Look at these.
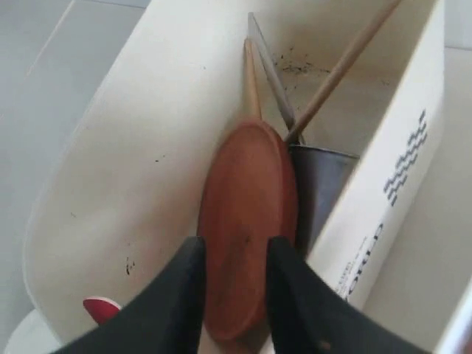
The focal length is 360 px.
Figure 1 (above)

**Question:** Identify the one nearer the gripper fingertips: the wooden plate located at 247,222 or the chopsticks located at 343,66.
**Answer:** It's the wooden plate that's closer.

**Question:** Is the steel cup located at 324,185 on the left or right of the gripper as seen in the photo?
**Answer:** Pretty sure it's right.

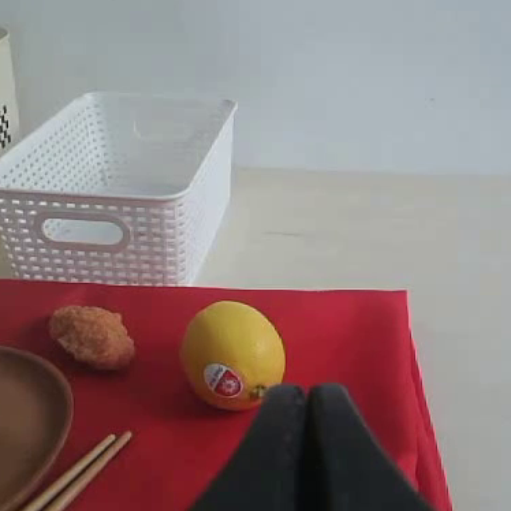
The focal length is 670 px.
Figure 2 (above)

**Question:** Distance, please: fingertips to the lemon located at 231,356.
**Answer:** The fingertips are 25 cm from the lemon located at 231,356.

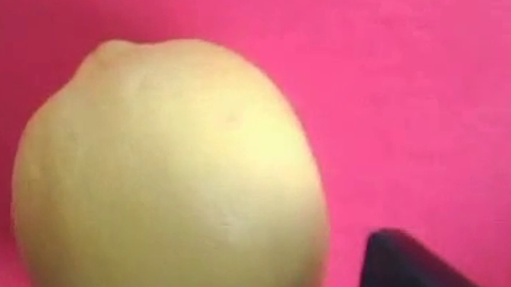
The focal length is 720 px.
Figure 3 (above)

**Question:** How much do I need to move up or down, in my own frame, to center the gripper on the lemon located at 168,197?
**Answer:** Roughly 2 cm up.

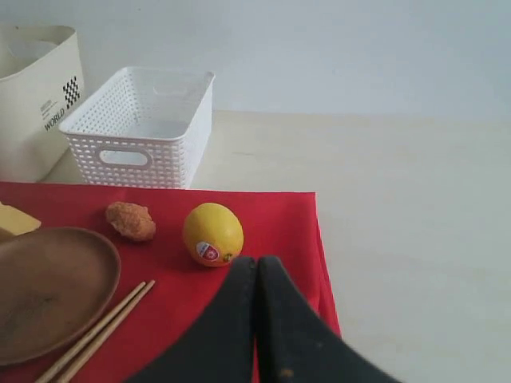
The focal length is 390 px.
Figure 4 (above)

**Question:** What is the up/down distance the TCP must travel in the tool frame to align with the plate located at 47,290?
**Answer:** Moving 15 cm down aligns it.

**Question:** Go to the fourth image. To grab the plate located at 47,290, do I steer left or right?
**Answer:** Left.

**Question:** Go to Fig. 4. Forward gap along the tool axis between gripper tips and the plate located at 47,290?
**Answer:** 20 cm from the fingertips.

